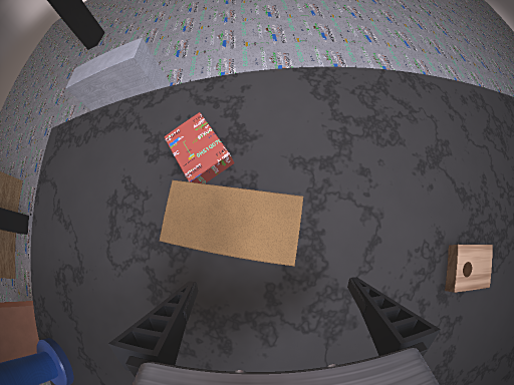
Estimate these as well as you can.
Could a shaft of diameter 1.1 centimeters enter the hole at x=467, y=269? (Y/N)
Y
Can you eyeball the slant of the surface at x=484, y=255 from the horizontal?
0 deg
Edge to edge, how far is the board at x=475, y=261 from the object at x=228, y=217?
19.3 centimeters
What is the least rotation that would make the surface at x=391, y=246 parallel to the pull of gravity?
90 deg
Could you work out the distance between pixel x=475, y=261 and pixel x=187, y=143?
36.4 centimeters
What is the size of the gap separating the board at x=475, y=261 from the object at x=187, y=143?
27.4 centimeters
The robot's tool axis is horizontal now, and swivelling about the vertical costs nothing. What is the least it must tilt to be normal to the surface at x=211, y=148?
90 deg
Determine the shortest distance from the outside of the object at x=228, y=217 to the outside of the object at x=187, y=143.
0.6 centimeters
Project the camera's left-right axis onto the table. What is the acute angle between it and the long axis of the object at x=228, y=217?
9 deg
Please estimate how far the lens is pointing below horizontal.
74 deg
